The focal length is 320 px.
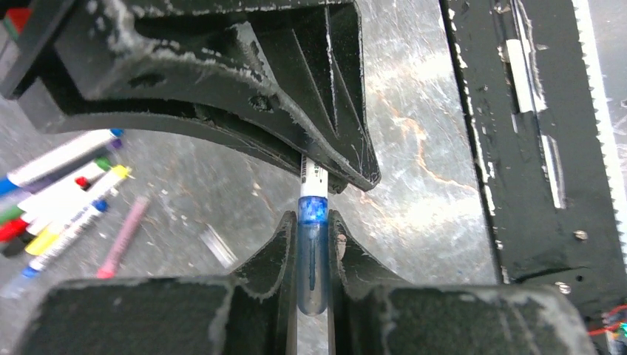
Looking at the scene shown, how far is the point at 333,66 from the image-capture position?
0.12 m

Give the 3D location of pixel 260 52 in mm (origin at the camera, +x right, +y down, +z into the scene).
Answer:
(-17, -36, 91)

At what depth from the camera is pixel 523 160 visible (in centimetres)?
30.4

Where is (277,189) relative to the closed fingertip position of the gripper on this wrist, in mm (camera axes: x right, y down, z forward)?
(-38, -8, 160)

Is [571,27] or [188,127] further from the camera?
[571,27]

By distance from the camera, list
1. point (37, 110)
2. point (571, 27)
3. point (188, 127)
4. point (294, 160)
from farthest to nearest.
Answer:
point (571, 27) → point (294, 160) → point (188, 127) → point (37, 110)

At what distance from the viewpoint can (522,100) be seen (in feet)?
0.99

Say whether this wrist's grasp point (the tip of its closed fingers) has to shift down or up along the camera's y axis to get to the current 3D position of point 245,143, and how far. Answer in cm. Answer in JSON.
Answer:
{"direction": "up", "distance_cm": 3.1}

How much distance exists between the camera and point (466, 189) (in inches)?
12.09

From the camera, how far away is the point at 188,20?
2.55 inches

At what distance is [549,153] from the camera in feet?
0.99

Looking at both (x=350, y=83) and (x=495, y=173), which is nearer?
(x=350, y=83)

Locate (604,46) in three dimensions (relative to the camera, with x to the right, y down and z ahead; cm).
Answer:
(26.8, -12.4, 29.7)

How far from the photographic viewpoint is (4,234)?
301mm

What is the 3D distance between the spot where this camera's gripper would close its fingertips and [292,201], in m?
0.16

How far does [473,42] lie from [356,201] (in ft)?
0.62

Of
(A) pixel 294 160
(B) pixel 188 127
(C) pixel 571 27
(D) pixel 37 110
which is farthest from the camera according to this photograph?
(C) pixel 571 27

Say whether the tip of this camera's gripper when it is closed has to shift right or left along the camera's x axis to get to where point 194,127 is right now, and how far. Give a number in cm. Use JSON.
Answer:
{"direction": "left", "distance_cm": 3.8}

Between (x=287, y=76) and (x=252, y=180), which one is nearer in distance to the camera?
(x=287, y=76)

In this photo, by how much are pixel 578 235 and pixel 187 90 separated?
1.203 feet

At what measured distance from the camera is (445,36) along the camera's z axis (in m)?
0.30

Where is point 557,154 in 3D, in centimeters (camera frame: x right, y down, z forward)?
(22.7, -2.2, 30.1)

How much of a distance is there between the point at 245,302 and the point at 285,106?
6.6 centimetres

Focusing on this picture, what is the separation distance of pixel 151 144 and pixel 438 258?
0.986ft

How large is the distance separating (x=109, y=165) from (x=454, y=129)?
1.100ft

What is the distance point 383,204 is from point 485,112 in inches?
5.18

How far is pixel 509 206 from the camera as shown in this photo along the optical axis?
306 mm
